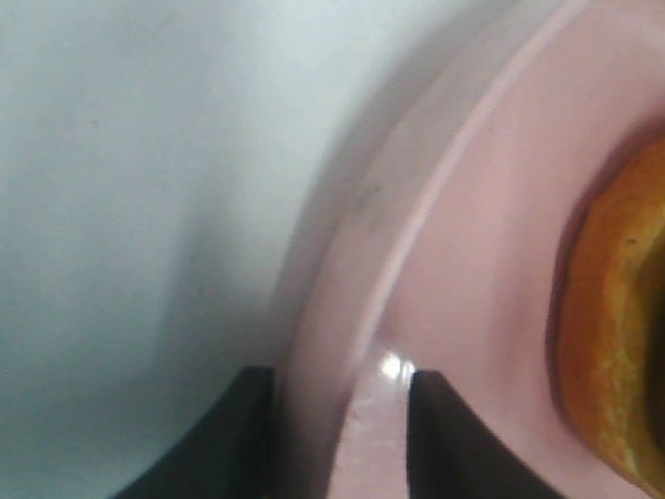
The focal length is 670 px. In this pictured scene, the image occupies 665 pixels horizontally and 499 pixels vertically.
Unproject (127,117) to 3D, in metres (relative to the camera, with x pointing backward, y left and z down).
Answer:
(-0.102, 0.031, -0.020)

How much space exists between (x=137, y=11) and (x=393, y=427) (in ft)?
0.31

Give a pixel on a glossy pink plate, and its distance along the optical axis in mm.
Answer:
(457, 280), 146 mm

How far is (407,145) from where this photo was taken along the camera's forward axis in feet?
0.39

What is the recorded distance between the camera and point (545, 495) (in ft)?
0.26

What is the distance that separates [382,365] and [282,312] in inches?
1.06

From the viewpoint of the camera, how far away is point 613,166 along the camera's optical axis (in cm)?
17.0

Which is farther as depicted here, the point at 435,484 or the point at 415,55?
the point at 415,55

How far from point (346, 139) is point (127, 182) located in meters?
0.04

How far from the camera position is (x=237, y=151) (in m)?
0.11

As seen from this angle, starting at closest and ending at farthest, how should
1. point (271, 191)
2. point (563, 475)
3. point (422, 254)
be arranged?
point (271, 191)
point (422, 254)
point (563, 475)

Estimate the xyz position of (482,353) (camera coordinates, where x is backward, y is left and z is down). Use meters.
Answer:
(-0.155, -0.035, 0.024)

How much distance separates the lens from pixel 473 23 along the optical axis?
0.466 feet

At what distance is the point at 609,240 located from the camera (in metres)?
0.15

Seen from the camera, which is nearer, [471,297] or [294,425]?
[294,425]

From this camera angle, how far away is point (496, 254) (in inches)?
6.00

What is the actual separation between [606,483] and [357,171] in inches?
5.12

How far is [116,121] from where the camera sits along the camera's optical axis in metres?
0.10
